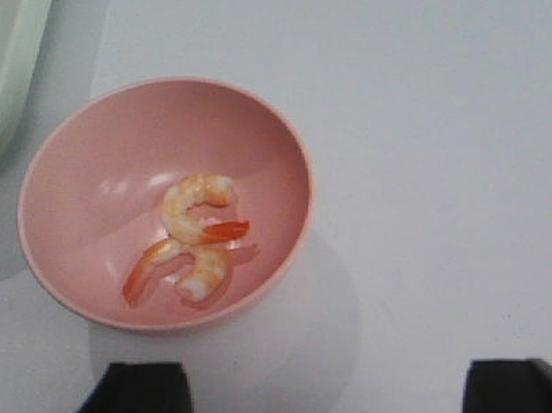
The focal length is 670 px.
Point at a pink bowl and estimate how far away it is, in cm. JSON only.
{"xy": [101, 175], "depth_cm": 34.3}
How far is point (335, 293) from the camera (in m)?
0.349
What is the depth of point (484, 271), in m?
0.356
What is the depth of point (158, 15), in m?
0.441
